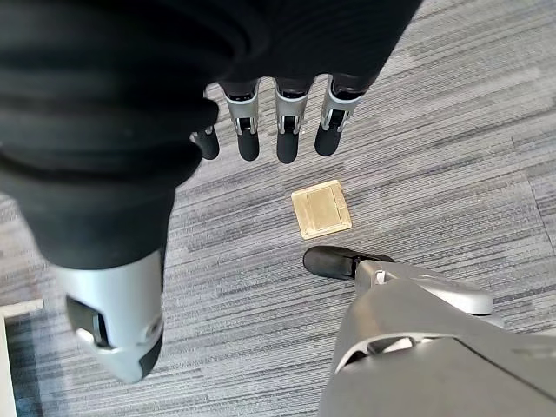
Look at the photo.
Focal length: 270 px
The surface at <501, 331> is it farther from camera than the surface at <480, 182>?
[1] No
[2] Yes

[1]

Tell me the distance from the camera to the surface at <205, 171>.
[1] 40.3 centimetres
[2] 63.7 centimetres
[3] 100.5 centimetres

[2]

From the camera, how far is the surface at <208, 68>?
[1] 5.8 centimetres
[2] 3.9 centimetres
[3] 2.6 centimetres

[1]

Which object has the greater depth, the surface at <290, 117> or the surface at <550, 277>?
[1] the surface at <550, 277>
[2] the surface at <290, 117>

[1]

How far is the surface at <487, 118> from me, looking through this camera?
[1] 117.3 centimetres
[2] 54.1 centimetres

[2]

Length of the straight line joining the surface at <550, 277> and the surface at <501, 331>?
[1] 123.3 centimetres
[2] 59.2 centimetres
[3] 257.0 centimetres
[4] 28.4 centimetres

[2]

